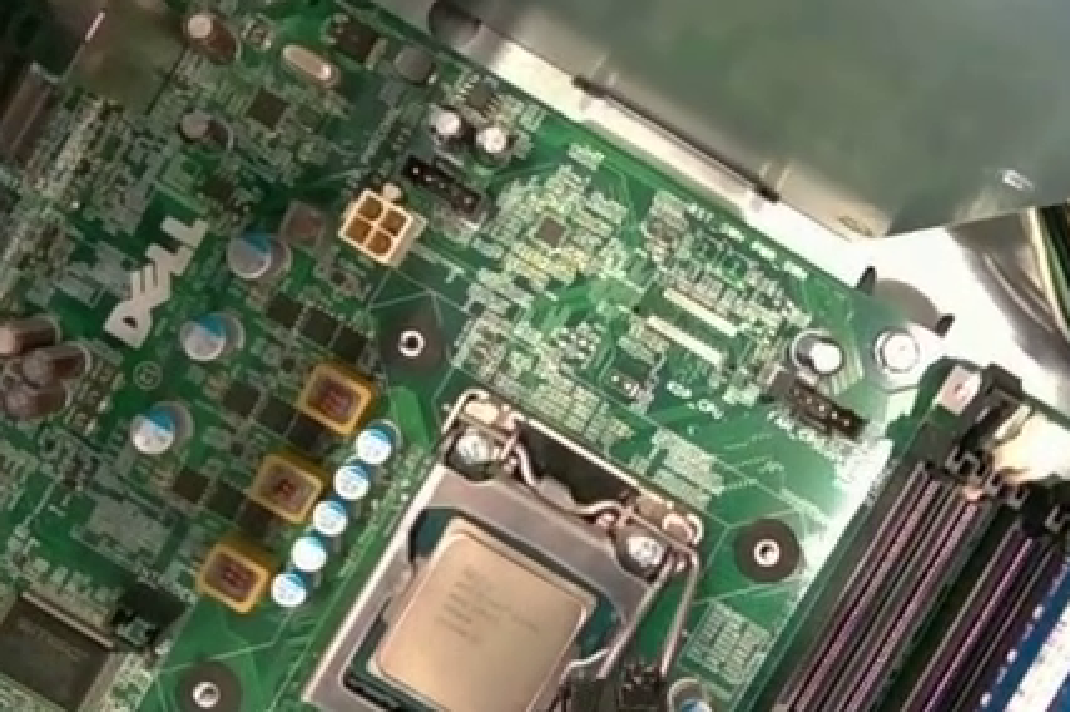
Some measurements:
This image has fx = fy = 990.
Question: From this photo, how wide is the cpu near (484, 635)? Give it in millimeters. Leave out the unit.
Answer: 31

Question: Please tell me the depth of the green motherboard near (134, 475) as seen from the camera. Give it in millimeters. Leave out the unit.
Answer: 181

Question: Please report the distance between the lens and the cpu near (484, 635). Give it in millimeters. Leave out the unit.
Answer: 177

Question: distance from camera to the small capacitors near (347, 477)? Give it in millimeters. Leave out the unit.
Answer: 174

